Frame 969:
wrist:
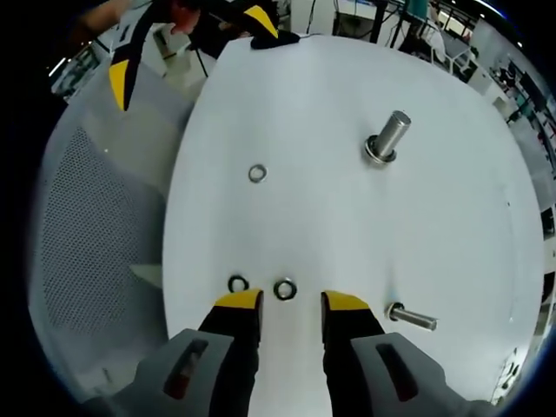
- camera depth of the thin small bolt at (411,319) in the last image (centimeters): 10
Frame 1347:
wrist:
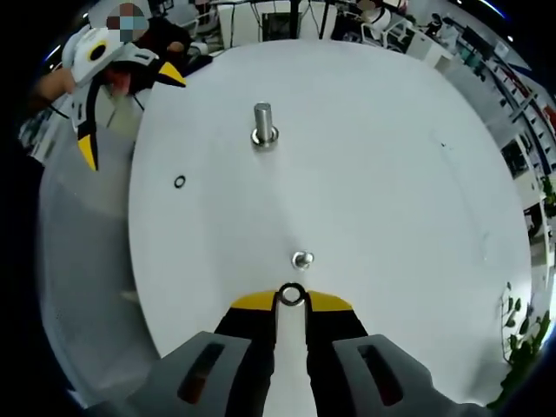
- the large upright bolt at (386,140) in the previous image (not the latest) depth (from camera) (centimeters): 14
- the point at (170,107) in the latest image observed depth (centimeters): 27
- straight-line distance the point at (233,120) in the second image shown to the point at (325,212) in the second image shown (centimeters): 19
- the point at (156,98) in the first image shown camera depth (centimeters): 16
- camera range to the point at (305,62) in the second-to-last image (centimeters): 24
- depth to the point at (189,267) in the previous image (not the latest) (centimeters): 15
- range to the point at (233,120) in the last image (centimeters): 25
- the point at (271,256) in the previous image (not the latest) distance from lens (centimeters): 15
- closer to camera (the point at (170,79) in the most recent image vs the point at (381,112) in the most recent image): point at (170,79) in the most recent image
